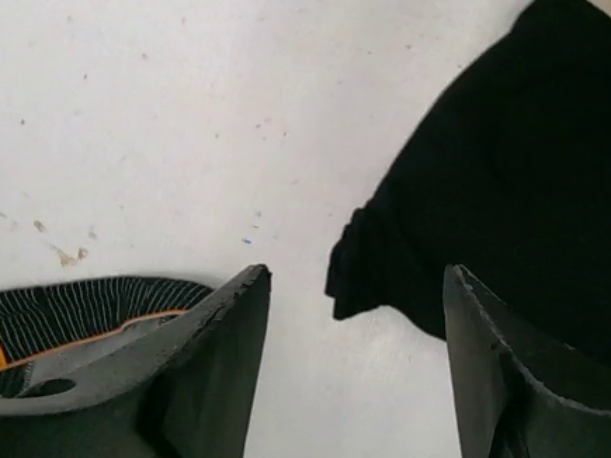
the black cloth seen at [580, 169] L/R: Right
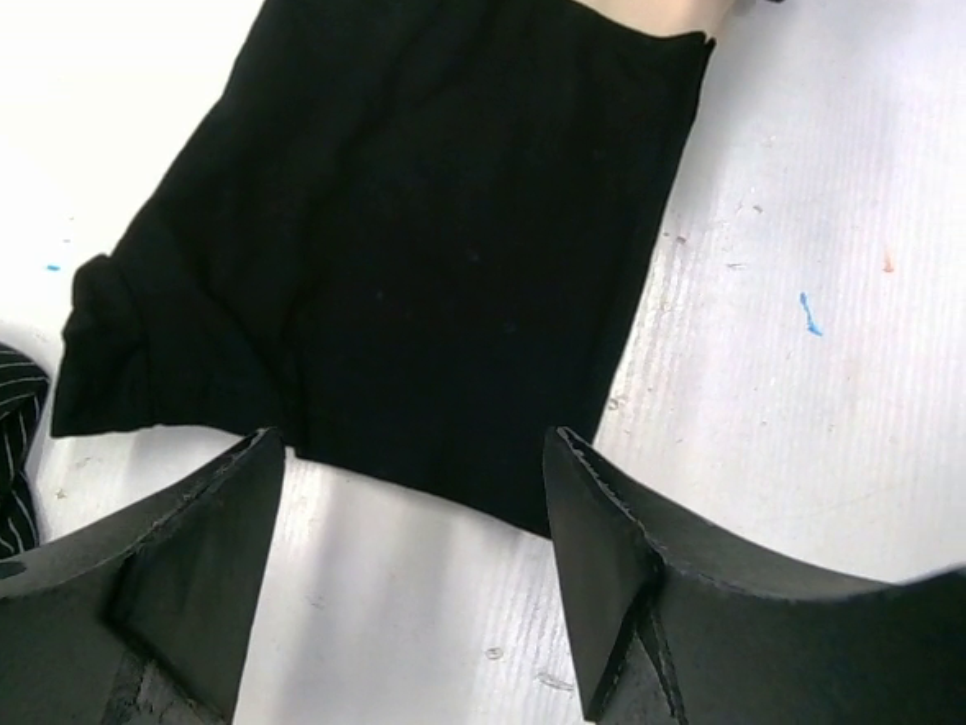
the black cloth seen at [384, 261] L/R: Left
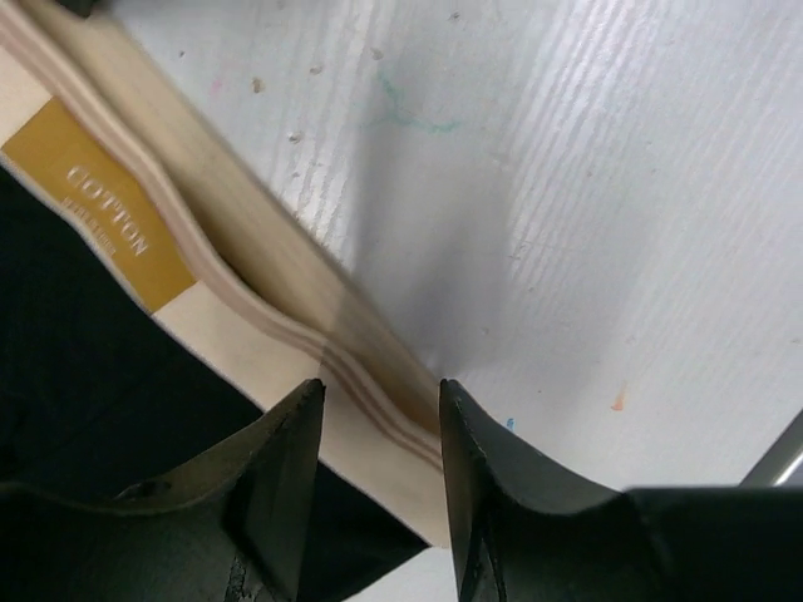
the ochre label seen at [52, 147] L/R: Left
